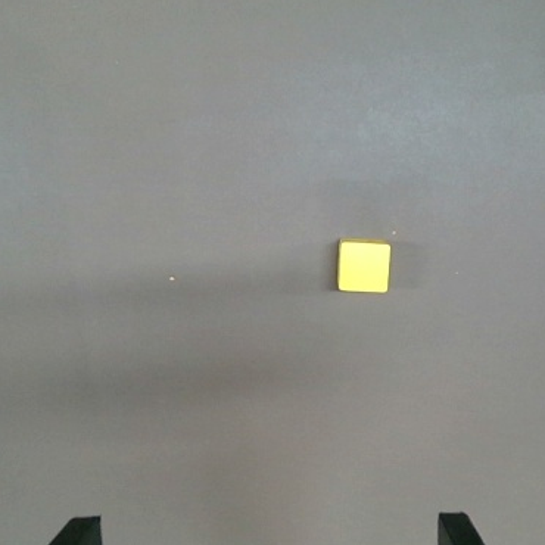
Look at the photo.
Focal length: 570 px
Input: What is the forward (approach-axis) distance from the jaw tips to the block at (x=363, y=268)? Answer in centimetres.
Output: approximately 42.5 centimetres
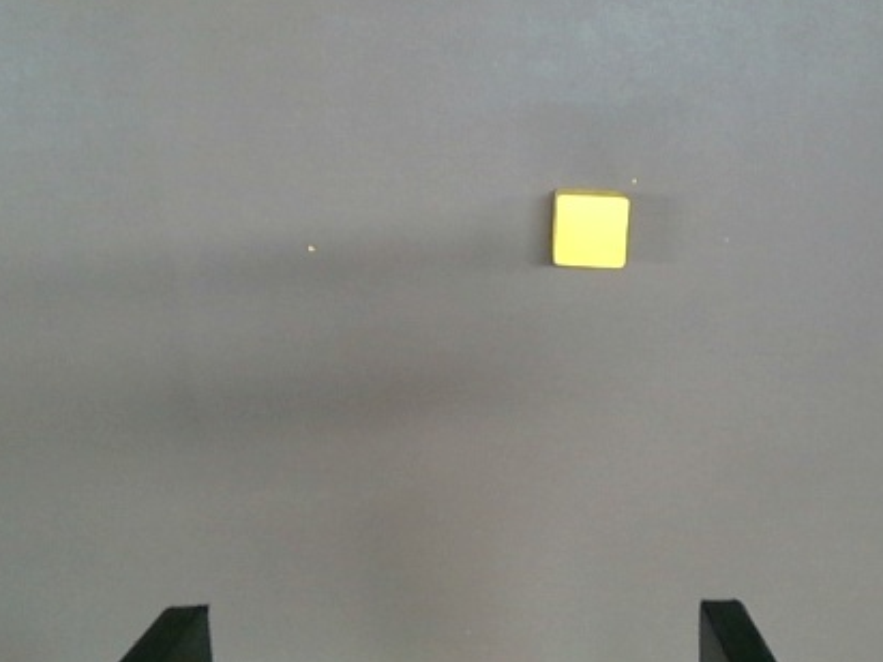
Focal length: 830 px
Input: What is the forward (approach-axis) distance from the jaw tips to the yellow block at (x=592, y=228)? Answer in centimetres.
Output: approximately 42.5 centimetres
